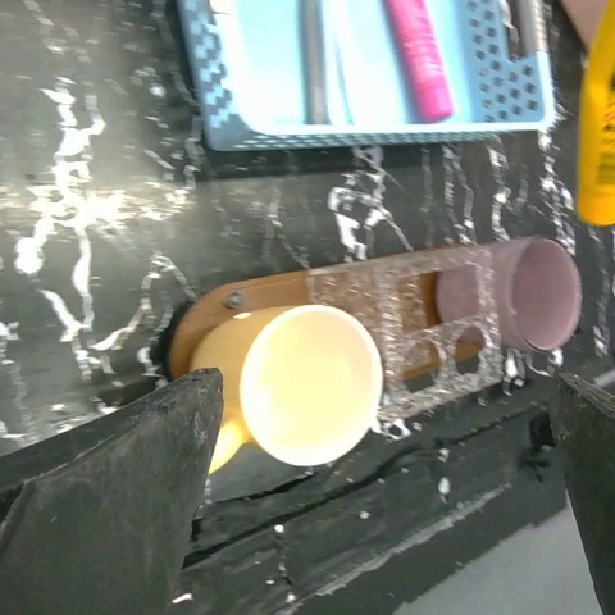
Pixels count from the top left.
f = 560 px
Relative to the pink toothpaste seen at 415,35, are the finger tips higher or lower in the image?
lower
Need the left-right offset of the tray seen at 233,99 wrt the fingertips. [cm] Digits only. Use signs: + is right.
-8.4
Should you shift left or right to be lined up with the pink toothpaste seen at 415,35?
right
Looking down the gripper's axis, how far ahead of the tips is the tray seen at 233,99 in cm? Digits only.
20.0
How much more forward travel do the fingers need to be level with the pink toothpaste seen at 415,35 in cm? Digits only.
39.0
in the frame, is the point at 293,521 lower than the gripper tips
yes
